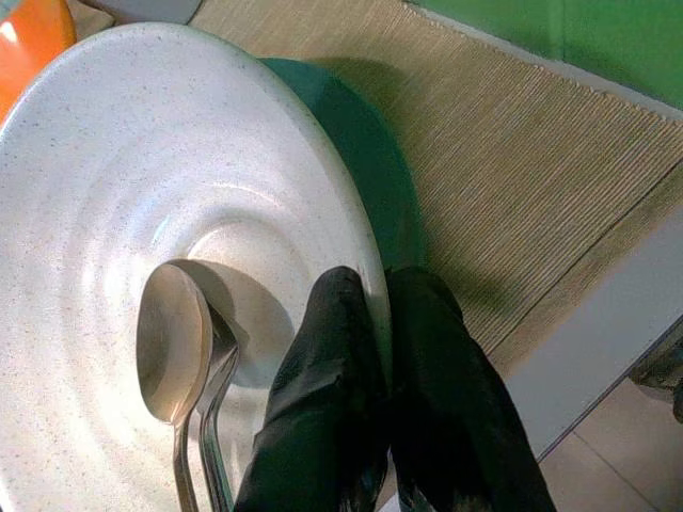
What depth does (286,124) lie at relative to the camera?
84 millimetres

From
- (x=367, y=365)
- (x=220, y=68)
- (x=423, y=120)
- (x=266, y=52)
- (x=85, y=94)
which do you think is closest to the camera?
(x=367, y=365)

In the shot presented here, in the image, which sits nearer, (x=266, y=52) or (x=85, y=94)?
(x=85, y=94)

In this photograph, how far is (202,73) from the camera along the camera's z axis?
0.11m

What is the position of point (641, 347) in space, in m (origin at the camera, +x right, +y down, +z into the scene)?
(0.098, 0.031, 0.140)

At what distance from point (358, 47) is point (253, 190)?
0.420 ft

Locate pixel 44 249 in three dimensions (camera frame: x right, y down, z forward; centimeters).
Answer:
(-11.1, -0.1, 16.0)

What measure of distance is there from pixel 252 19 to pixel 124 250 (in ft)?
0.62

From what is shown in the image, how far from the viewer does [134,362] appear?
17.1 cm

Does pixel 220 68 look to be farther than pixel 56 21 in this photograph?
No

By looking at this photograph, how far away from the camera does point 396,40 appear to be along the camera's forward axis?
212 millimetres

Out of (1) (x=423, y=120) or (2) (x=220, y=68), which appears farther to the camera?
(1) (x=423, y=120)

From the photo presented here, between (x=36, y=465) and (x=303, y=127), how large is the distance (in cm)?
15.9

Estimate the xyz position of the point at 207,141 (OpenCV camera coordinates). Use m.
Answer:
(-0.042, -0.035, 0.137)

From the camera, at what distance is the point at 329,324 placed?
0.07 metres

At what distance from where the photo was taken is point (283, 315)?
146 mm

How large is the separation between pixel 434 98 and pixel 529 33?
0.145ft

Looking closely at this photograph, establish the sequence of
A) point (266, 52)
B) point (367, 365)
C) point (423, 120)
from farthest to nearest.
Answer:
point (266, 52) > point (423, 120) > point (367, 365)

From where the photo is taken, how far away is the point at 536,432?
0.15m

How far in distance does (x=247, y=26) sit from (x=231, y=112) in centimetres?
19.4

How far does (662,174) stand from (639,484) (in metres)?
0.76

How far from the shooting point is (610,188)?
0.15 metres

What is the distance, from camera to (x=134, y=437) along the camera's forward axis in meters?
0.16
